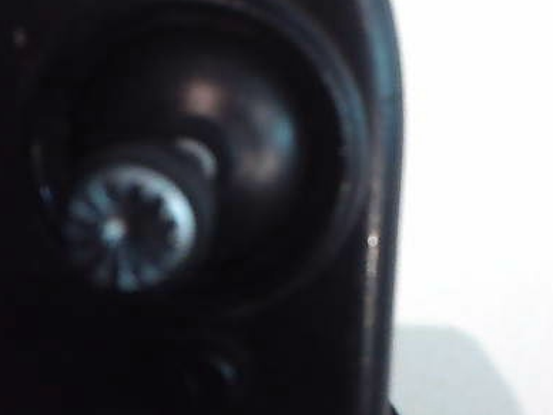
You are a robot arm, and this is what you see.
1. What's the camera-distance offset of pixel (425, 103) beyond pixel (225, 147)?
~36 millimetres
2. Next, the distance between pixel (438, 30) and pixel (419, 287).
~42 millimetres
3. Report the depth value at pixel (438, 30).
~93 millimetres
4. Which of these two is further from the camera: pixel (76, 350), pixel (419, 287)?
Pixel (419, 287)
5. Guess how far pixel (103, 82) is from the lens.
~61 millimetres
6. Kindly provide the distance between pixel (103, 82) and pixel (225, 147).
~13 millimetres
